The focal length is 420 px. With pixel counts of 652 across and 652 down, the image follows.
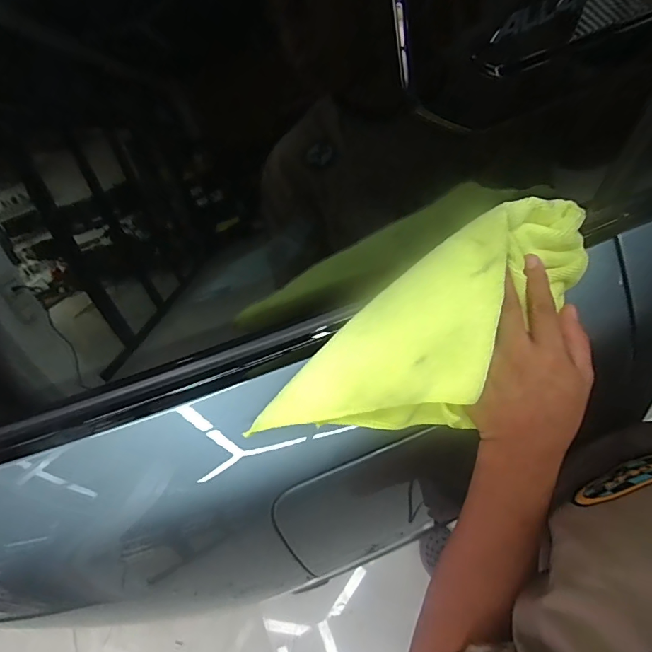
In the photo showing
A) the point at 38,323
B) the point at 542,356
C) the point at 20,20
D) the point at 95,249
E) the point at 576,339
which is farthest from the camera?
the point at 95,249

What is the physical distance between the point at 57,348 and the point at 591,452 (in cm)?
106.5

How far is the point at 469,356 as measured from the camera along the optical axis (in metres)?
0.318

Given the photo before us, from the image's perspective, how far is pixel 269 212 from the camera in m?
0.563

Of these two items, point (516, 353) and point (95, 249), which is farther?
point (95, 249)

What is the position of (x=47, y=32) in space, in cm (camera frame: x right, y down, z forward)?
(-76.9, -80.8, 116.3)

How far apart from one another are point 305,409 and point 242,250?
1607mm

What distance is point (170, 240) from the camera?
5.571 ft

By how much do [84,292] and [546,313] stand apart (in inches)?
56.58

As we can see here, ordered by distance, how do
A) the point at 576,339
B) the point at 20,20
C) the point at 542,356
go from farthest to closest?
the point at 20,20
the point at 576,339
the point at 542,356

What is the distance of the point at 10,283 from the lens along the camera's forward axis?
3.120 feet

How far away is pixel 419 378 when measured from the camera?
321mm

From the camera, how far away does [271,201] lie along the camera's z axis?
55.2cm

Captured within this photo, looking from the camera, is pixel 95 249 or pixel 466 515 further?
pixel 95 249

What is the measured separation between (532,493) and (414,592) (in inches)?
48.44

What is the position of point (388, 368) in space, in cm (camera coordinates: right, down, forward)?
(4.7, 3.2, 32.0)

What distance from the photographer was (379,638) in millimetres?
1254

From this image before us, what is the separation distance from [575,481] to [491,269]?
10.00 inches

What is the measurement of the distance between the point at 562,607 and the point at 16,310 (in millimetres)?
1109

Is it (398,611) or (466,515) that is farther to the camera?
(398,611)

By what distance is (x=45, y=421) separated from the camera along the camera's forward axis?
37.1 cm

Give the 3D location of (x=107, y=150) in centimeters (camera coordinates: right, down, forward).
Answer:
(-73.5, -58.8, 141.8)

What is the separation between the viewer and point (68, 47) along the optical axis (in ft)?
3.954
